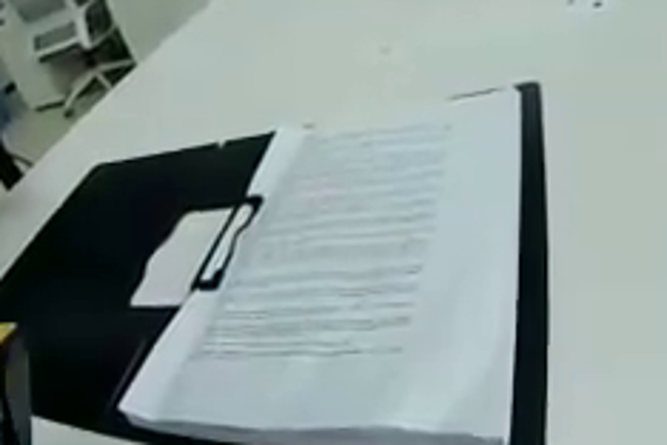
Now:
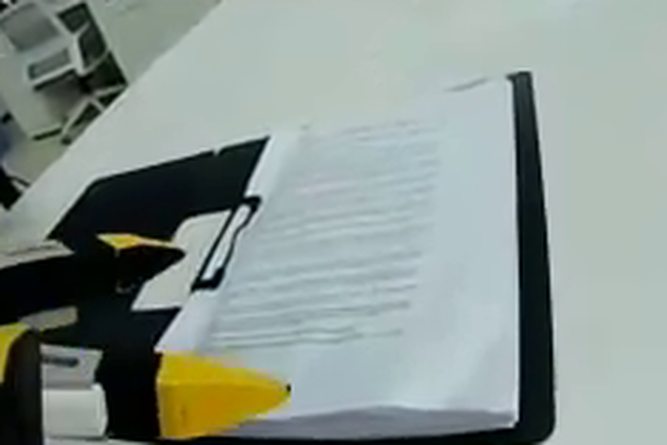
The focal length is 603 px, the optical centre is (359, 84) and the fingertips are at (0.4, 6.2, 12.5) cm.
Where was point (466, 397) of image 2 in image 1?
[460, 419]
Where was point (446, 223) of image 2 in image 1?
[448, 237]
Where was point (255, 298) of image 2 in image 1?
[253, 304]
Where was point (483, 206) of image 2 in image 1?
[486, 221]
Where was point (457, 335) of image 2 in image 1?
[455, 353]
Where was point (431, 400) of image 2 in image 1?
[426, 420]
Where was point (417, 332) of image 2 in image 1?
[415, 349]
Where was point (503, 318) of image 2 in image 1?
[499, 338]
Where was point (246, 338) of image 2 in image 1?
[243, 345]
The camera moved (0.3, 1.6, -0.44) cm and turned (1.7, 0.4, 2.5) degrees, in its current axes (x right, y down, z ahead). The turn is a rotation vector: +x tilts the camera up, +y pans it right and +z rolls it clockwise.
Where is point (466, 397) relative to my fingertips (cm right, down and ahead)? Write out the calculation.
Same point in image 1: (460, 419)
Lens distortion: too large to triangulate
Depth by eye ~ 22.9 cm
Right of the camera ~ 4.5 cm
Down from the camera ~ 13.3 cm
From the fingertips = (right, down, depth) - fingertips = (4.5, 13.3, 22.9) - (0.4, 6.2, 12.5) = (4.1, 7.1, 10.4) cm
Would the fingertips close on that exact spot? no
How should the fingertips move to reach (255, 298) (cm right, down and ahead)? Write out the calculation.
Same point in image 1: (253, 304)
Lens distortion: large, but it mostly cancels out here
Without the rotation = (253, 304) rotated by (-1.7, -0.4, -2.5) degrees = (258, 329)
Disparity in y = 329 - 298 = 31 px
Pixels from centre = 329 - 84 = 245 px
Depth = (focal length * move down - pixels from centre * move ahead) / disparity = (603 * 1.6 - 245 * (-0.44)) / 31 = (964.8 - (-107.8)) / 31 = 1072.6 / 31 = 34.6 cm
Right of the camera ~ -6.3 cm
Down from the camera ~ 12.9 cm
From the fingertips = (right, down, depth) - fingertips = (-6.3, 12.9, 34.6) - (0.4, 6.2, 12.5) = (-6.7, 6.7, 22.1) cm
Would the fingertips close on that exact spot? no
